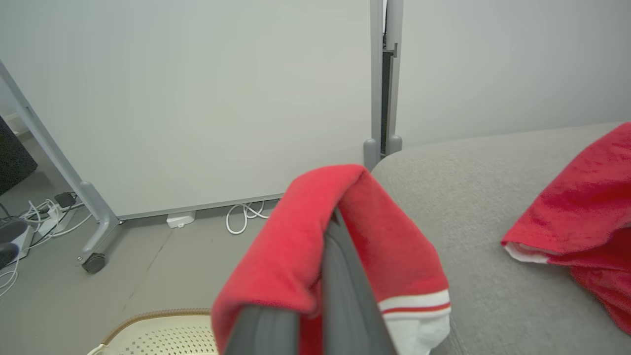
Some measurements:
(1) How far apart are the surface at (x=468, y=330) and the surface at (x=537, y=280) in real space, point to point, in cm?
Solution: 8.0
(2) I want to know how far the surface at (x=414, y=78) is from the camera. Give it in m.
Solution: 0.653
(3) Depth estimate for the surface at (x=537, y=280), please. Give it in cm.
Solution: 21.0
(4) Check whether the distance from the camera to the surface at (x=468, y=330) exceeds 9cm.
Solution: Yep
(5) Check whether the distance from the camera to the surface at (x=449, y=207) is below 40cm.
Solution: Yep
